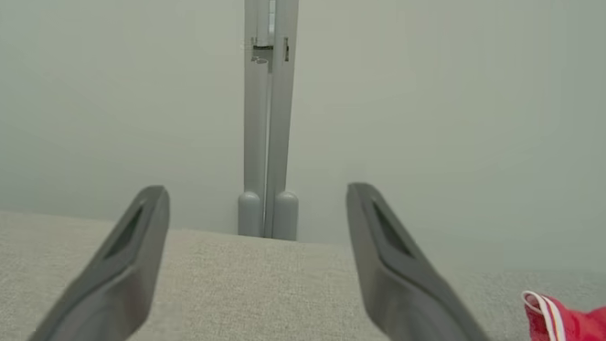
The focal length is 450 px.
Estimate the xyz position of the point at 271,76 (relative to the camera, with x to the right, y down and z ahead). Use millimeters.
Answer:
(-44, -128, 610)

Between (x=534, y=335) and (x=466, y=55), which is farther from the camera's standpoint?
(x=466, y=55)

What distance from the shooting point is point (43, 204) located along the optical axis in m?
0.702

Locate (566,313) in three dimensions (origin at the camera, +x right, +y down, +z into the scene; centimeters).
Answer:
(16.1, 8.8, 29.9)

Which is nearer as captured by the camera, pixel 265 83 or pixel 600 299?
pixel 600 299

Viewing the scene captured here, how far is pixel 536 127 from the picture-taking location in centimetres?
64.0

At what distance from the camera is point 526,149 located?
65.5 centimetres

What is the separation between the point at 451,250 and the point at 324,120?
0.291 m

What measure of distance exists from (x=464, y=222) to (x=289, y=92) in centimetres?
33.0

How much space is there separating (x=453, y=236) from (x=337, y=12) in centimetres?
38.2

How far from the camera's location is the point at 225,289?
14.16 inches

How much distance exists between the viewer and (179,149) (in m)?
0.655

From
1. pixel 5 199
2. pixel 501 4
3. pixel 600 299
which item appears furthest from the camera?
pixel 5 199

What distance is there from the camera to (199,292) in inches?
13.85

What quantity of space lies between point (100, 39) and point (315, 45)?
0.292 metres

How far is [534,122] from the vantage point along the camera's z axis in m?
0.636

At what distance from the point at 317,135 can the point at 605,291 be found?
1.195 feet

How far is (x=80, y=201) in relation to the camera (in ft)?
2.293

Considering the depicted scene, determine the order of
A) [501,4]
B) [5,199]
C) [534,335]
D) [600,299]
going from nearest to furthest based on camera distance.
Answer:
[534,335], [600,299], [501,4], [5,199]

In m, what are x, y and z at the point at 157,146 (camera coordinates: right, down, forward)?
(-0.219, -0.035, 0.653)

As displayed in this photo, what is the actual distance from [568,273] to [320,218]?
342 mm

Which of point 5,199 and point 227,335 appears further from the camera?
point 5,199

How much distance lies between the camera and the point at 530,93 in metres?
0.619
